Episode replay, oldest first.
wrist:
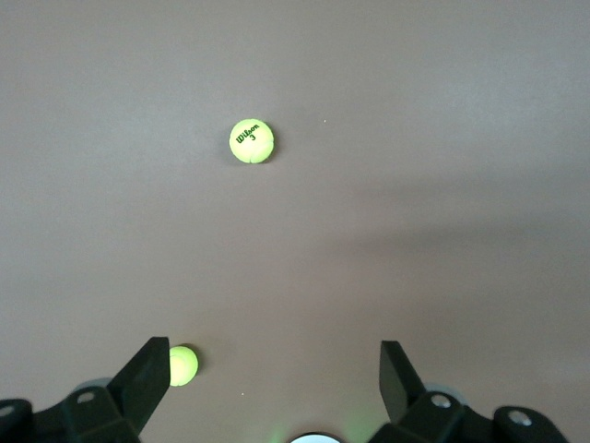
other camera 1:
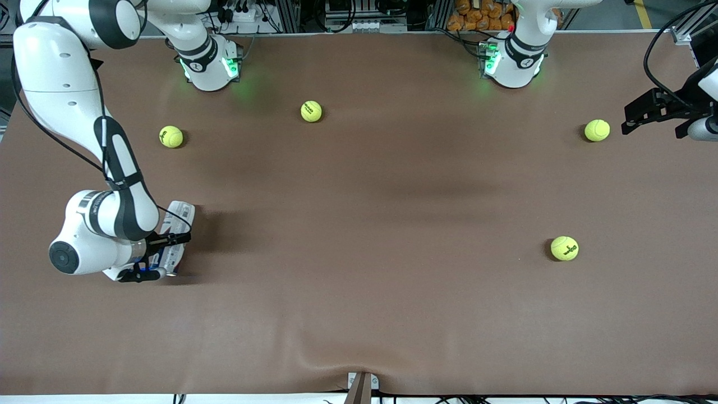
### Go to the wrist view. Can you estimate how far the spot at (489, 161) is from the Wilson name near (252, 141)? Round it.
40 cm.

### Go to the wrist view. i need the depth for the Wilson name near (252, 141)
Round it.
53 cm.

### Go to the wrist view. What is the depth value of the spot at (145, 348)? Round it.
14 cm.

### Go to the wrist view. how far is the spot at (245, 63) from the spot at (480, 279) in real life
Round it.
55 cm.

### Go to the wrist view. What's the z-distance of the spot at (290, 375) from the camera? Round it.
68 cm.

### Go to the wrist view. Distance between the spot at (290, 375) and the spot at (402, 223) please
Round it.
35 cm.

